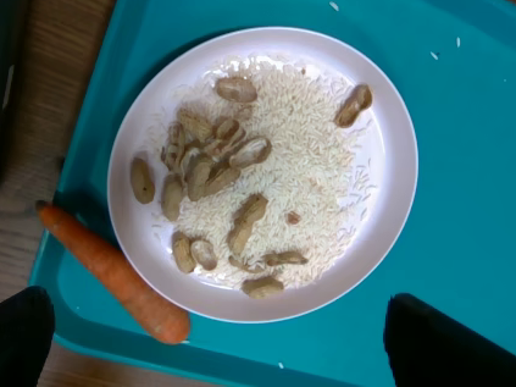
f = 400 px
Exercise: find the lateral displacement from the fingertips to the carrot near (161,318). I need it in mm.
Estimate: 36 mm left.
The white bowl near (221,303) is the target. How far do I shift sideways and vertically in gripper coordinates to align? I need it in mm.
Shift 1 mm right and 124 mm down.
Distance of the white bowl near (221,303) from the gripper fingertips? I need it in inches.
I estimate 6.9 in.
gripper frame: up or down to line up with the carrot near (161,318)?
The gripper should go down.
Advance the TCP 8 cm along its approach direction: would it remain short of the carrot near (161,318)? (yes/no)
Yes
